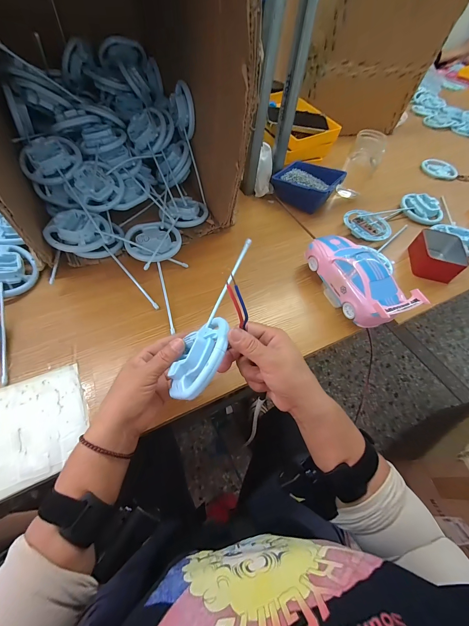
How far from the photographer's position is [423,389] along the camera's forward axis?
1166 millimetres

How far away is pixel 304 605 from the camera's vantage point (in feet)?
0.579

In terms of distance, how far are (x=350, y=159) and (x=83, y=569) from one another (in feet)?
2.713

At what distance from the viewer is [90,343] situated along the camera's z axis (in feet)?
1.336

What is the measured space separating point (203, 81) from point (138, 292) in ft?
1.308

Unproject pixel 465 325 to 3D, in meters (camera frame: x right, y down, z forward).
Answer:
(1.144, 0.060, 1.312)

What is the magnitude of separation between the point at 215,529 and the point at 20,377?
1.156 ft

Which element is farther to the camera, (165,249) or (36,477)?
(165,249)

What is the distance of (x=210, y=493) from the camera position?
37.12 inches

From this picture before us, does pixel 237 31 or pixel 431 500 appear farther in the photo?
pixel 431 500

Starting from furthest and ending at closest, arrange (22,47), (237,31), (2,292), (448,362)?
(448,362) > (22,47) > (2,292) > (237,31)

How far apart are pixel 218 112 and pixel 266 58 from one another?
12.0cm

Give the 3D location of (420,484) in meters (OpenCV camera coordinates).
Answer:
(0.568, 0.523, 0.811)

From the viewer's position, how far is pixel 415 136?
2.974 feet

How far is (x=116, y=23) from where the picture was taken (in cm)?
56.5

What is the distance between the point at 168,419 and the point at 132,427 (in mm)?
79

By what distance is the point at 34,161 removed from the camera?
0.462 m

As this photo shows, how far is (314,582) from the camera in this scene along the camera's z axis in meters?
0.188

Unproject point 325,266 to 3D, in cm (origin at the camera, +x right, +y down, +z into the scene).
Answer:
(15.6, -8.2, 45.0)

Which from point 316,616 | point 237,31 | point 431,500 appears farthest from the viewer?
point 431,500

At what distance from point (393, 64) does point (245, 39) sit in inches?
24.84

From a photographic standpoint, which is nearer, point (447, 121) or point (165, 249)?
point (165, 249)

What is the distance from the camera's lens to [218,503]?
3.048ft
